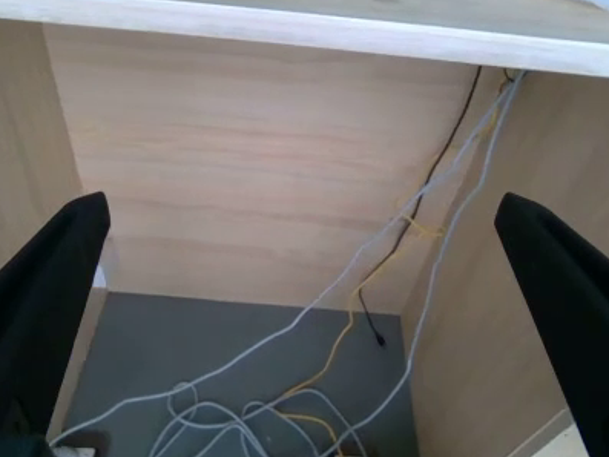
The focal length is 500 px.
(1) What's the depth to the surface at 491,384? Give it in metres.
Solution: Estimated at 0.859 m.
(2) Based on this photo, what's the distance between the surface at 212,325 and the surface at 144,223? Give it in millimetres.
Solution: 312 mm
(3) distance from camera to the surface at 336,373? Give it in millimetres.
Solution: Depth: 1211 mm.
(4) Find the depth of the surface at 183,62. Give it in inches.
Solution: I'd estimate 33.4 in.
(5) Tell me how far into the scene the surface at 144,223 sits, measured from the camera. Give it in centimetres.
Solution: It's about 110.7 cm away.
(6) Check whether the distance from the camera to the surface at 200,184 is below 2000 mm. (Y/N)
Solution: Y.
